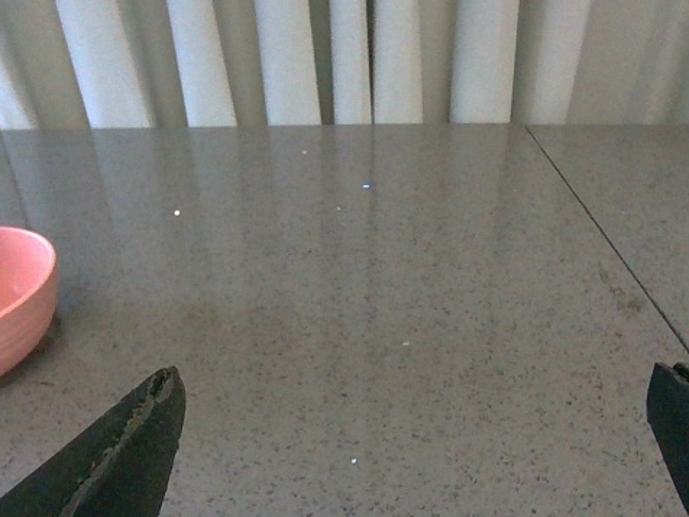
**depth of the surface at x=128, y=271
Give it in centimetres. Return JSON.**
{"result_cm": 43.2}

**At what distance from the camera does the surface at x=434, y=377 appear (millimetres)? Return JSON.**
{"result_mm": 326}

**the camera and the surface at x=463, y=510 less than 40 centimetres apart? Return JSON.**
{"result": true}

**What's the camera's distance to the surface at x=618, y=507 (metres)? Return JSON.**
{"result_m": 0.253}

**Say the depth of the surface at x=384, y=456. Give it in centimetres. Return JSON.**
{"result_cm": 28.0}

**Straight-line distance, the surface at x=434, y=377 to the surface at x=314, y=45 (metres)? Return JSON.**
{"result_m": 0.489}

